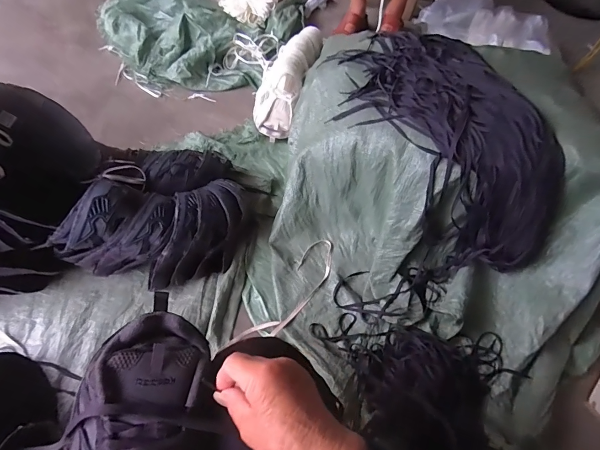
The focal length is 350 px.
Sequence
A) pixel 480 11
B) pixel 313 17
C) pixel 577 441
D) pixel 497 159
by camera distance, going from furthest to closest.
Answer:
1. pixel 313 17
2. pixel 480 11
3. pixel 577 441
4. pixel 497 159

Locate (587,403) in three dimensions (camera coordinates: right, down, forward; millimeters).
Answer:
(648, 401, 785)

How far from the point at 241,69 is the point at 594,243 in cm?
115.8

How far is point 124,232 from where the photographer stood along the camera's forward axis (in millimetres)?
704

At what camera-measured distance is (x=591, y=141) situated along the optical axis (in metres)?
0.711

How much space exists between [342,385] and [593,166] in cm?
65.6

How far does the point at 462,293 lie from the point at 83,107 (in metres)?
1.273

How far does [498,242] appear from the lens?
0.752 meters

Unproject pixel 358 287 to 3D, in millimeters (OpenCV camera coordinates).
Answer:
(147, 158, 878)

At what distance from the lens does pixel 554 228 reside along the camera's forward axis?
0.799m

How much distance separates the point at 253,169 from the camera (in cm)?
104.6

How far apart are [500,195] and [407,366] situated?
0.400 metres

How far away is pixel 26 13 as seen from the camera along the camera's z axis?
1.456m

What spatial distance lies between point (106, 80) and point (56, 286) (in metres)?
0.789

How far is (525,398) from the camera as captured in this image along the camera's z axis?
74.4 cm

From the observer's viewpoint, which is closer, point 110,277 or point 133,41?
point 110,277

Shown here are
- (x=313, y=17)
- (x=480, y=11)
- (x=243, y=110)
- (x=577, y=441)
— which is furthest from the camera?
(x=313, y=17)

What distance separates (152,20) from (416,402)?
161.7 cm

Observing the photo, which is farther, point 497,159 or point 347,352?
point 347,352

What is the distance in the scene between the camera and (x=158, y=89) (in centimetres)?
122.0

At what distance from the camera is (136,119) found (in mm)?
1153

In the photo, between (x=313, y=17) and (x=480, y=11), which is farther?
(x=313, y=17)

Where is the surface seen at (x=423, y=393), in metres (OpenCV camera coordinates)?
(0.245, 0.334, 0.690)
